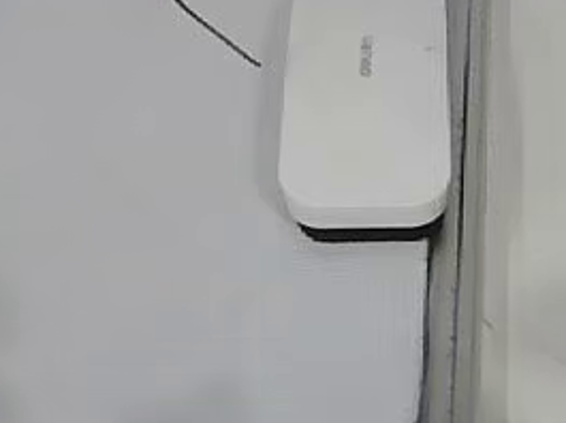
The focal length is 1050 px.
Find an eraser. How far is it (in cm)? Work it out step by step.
Location: (366, 107)
Edges: (285, 110), (447, 110)
Apparent size = 447 − 285 = 162 px
Actual size ≈ 6.1 cm
Depth = focal length × actual size / apparent size = 1050 × 6.1 / 162 = 39.5 cm
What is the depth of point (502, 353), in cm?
36.2
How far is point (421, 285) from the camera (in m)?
0.367
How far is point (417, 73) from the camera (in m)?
0.405
